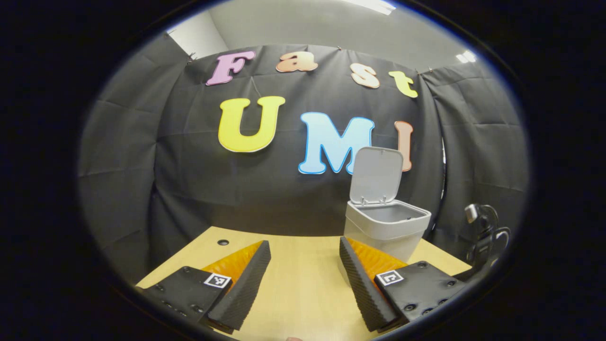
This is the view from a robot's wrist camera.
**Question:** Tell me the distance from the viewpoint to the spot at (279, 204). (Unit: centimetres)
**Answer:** Roughly 76.3 cm.

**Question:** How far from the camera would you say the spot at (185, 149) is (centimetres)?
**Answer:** 69.3 cm.

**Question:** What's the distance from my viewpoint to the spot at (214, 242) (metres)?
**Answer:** The depth is 0.593 m.

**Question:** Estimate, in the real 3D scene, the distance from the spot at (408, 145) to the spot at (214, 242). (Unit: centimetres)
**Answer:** About 129.3 cm apart.

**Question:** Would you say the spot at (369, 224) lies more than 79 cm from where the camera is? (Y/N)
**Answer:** N

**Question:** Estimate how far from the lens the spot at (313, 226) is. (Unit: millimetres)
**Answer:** It's roughly 786 mm from the lens.

